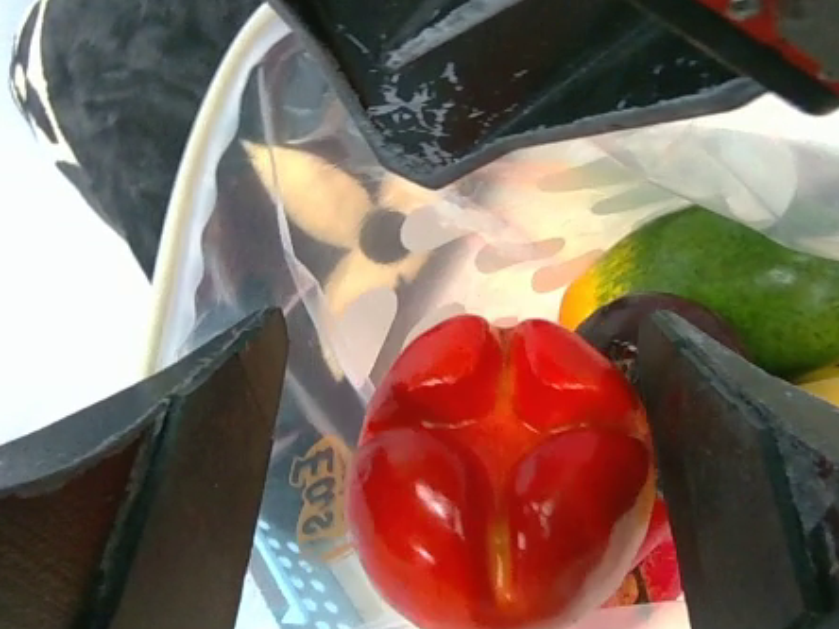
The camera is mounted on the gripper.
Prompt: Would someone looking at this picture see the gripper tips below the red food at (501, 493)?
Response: No.

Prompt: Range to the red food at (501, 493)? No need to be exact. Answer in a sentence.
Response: Looking through the camera, the red food at (501, 493) is about 5 inches away.

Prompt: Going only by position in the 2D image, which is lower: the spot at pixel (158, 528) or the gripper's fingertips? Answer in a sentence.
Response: In the 2D image, the spot at pixel (158, 528) appears lower than the gripper's fingertips.

